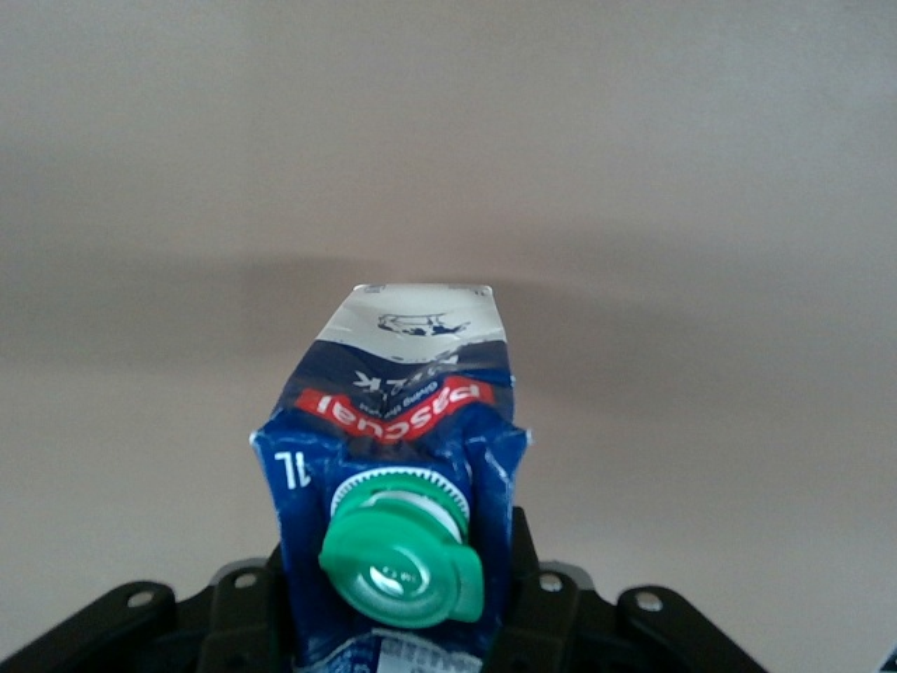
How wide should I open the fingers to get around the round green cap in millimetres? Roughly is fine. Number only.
30
